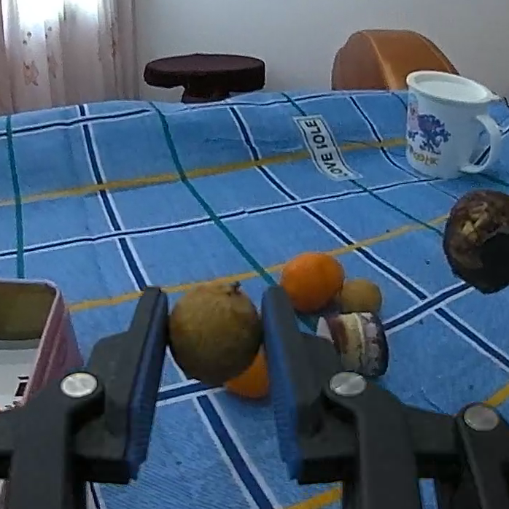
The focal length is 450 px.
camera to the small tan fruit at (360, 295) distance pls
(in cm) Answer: 23.9 cm
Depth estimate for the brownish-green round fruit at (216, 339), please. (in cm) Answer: 10.7 cm
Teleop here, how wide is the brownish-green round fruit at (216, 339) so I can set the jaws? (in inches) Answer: 1.0 in
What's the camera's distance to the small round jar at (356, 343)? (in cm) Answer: 19.2 cm
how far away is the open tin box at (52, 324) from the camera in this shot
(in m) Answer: 0.177 m
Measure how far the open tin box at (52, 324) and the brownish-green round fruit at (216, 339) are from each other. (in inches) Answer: 4.0 in
